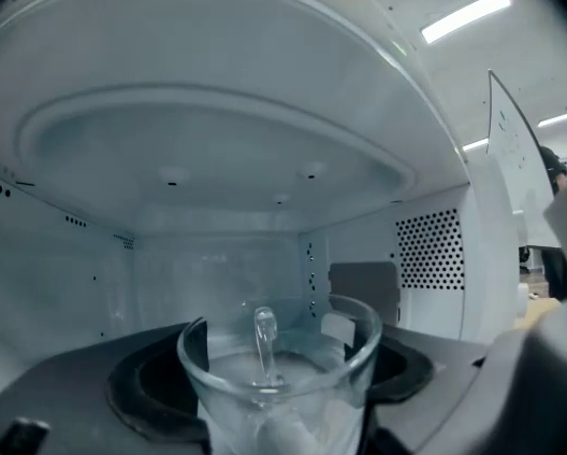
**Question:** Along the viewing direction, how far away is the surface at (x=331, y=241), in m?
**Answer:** 0.231 metres

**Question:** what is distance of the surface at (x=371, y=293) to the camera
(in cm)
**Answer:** 16.4 centimetres

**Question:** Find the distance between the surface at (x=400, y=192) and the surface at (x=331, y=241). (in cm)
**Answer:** 12.9 centimetres

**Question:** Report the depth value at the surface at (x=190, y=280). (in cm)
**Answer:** 21.6 centimetres

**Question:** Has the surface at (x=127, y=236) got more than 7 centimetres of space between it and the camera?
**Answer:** Yes

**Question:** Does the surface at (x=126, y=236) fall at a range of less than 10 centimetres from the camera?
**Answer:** No

